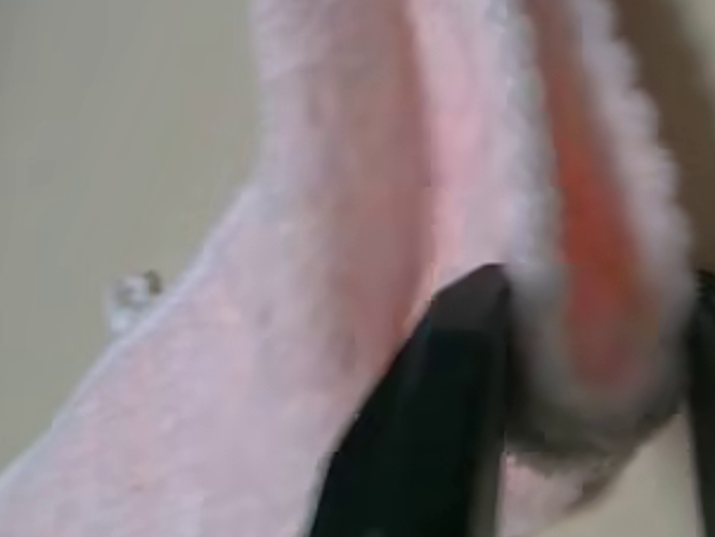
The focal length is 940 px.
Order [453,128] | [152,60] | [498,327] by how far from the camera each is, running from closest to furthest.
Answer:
[498,327] → [453,128] → [152,60]

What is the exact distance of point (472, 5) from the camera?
0.135 metres

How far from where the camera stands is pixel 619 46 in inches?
4.93

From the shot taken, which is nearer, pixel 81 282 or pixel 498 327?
pixel 498 327

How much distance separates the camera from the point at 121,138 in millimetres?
445

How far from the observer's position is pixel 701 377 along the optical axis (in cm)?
9.8

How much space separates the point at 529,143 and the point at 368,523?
0.196 ft

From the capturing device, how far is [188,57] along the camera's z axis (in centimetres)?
36.6

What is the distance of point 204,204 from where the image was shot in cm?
32.0

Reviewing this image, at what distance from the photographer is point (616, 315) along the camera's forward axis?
0.354 ft

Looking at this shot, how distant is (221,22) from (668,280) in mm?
260

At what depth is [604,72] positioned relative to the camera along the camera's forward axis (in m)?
0.123

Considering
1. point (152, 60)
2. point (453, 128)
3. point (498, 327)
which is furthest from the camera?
point (152, 60)

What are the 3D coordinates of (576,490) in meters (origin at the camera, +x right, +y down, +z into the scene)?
(0.031, 0.032, 0.130)

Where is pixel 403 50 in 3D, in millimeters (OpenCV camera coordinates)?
(8, -36, 153)

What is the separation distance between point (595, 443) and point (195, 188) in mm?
248

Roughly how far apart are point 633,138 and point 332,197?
0.054 meters

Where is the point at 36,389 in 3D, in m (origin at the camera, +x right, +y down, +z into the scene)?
(-0.171, 0.065, 0.539)

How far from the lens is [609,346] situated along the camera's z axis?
0.106 meters

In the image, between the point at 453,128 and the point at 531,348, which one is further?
the point at 453,128

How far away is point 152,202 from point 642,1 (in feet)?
0.904

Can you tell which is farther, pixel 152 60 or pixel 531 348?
pixel 152 60

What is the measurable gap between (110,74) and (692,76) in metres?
0.420
